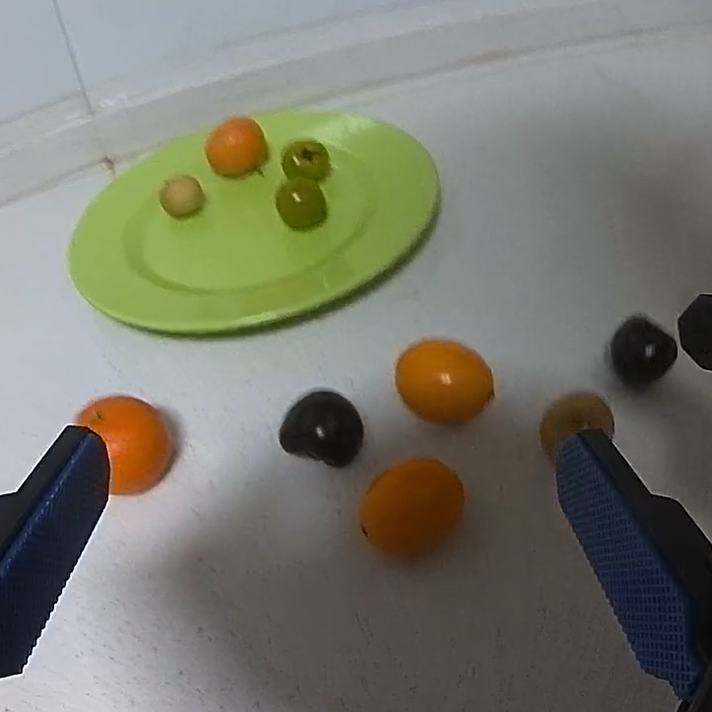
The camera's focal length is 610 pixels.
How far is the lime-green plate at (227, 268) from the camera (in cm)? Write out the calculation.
Physical size ≈ 21.1 cm
Edge pixels: (70, 272), (436, 176)
Size in the image = √((436 - 70)² + (272 - 176)²) = 378 px
Distance = focal length × physical size / size in the image = 610 × 21.1 / 378 = 34.1 cm
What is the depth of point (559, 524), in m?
0.18
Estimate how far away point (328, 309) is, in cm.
28.9
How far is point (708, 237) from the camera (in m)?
0.29
